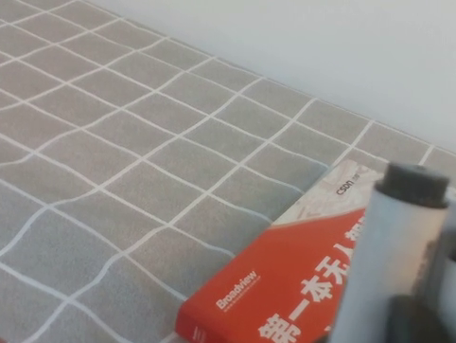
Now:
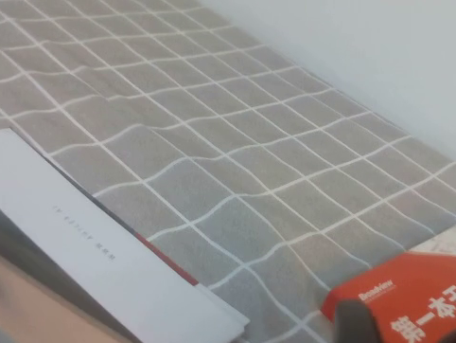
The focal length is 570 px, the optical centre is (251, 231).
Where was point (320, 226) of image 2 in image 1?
[166, 218]
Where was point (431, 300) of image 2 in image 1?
[304, 283]
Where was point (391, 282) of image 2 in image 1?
[254, 274]
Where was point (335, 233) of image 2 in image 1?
[186, 221]
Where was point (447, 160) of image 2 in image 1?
[305, 98]
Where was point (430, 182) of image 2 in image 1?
[290, 129]
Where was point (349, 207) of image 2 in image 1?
[200, 184]
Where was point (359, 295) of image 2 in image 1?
[218, 302]
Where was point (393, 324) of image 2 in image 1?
[261, 330]
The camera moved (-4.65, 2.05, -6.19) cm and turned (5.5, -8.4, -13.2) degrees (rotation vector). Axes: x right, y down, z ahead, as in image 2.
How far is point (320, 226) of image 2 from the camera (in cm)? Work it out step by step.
Same point in image 1: (166, 218)
Lens distortion: small
Without the rotation = (166, 218) rotated by (-5.5, 8.4, 13.2) degrees = (248, 263)
Parallax in x = 248 - 320 = -72 px
Pixels from centre = 248 - 251 = -3 px
Depth = (focal length * move right - pixels from centre * move ahead) / parallax = (570 * (-4.65) - (-3) * (-6.19)) / (-72) = (-2650.5 - 18.57) / (-72) = -2669.07 / (-72) = 37.1 cm
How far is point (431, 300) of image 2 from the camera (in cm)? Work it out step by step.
Same point in image 1: (304, 283)
Lens distortion: small
Without the rotation = (304, 283) rotated by (-5.5, 8.4, 13.2) degrees = (370, 361)
Parallax in x = 370 - 431 = -61 px
Pixels from centre = 370 - 251 = 119 px
Depth = (focal length * move right - pixels from centre * move ahead) / parallax = (570 * (-4.65) - 119 * (-6.19)) / (-61) = (-2650.5 - (-736.61)) / (-61) = -1913.89 / (-61) = 31.4 cm
